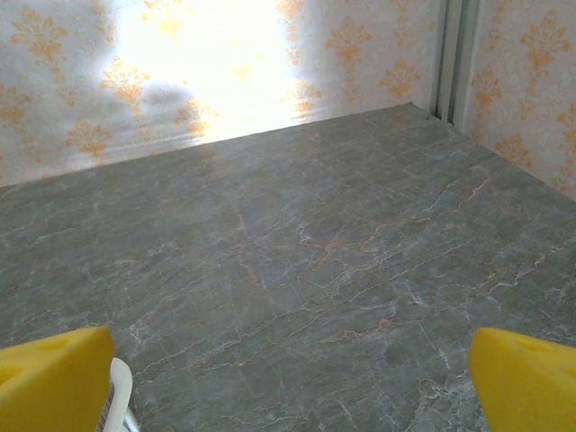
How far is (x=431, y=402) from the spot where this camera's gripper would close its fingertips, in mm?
122

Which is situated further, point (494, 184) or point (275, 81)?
point (275, 81)

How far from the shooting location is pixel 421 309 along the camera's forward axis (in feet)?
0.724

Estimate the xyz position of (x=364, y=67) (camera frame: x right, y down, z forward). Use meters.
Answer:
(0.099, -0.198, 0.474)

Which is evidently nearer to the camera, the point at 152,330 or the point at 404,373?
the point at 404,373

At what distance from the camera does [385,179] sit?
0.350m

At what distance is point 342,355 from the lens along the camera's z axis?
0.202m

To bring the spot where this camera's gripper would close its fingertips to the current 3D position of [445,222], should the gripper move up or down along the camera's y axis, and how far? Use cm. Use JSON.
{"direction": "up", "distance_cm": 2.7}

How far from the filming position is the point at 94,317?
249mm

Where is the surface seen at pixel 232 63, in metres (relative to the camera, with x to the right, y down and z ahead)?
(-0.074, -0.188, 0.440)

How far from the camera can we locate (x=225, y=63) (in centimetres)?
43.8

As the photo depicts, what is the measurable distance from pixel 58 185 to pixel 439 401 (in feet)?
1.537

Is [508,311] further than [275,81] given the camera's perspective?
No

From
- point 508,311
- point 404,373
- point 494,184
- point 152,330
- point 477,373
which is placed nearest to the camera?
point 477,373

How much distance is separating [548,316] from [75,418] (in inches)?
9.34

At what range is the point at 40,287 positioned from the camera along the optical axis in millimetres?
284

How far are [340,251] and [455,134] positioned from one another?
0.243 meters

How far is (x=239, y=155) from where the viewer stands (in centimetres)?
43.9

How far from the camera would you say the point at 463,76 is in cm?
46.4

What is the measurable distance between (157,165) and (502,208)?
15.16 inches

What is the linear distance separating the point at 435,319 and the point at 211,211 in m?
0.220

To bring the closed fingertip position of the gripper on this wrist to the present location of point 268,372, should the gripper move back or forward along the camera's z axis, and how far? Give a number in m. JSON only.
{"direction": "forward", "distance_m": 0.106}

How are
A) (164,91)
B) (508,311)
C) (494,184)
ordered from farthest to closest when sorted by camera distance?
(164,91), (494,184), (508,311)

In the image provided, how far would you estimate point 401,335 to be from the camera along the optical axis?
8.17 inches

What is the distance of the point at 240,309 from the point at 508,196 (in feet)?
0.804

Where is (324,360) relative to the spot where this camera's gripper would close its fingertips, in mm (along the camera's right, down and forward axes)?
(18, 49, 108)

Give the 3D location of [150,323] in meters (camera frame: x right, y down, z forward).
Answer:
(-0.096, 0.075, 0.239)
